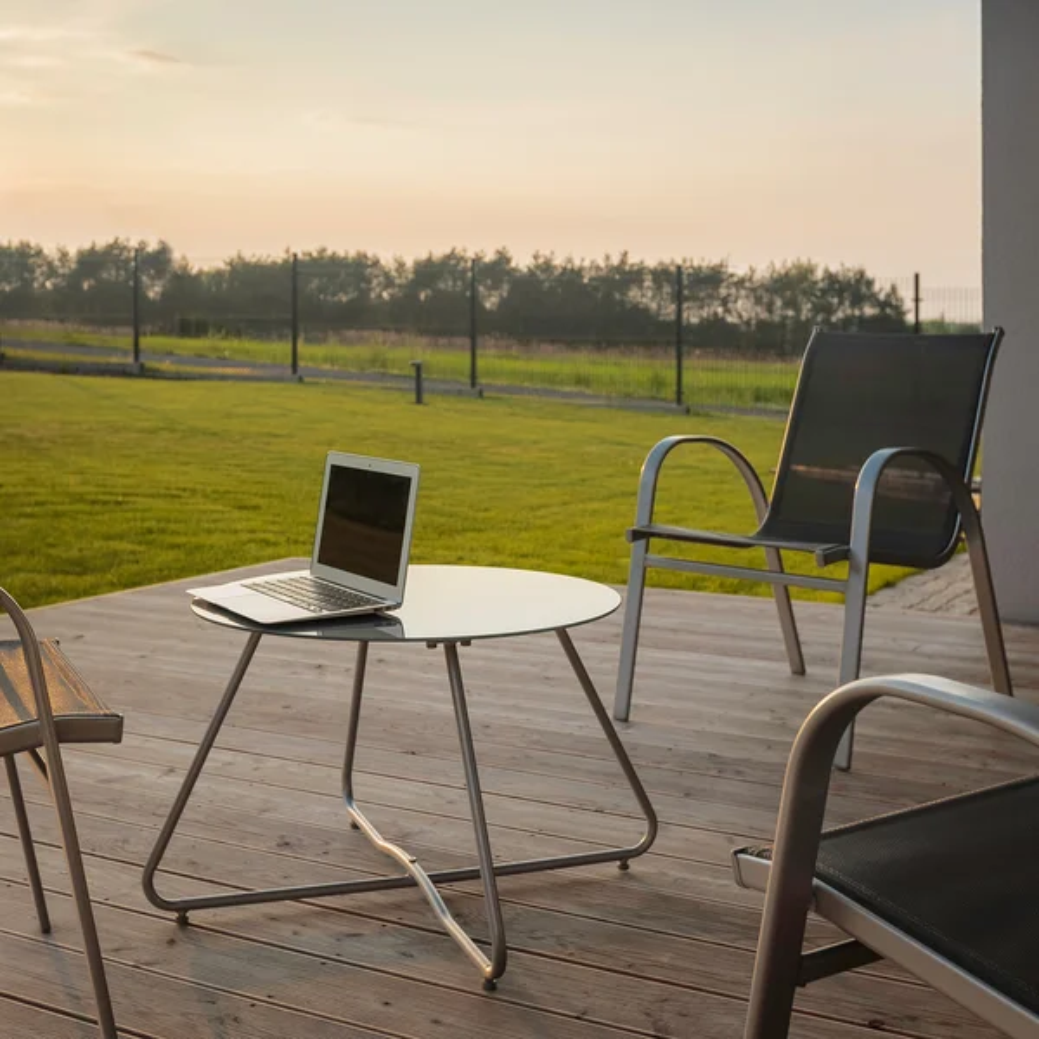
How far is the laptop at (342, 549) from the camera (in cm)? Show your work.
Opposite edges: (188, 591), (404, 591)
Actual size ≈ 33.5 cm
Size in pixels = 404 - 188 = 216 px
Focal length ≈ 1420 px
Depth = focal length · actual size / size in pixels = 1420 · 33.5 / 216 = 220.2 cm
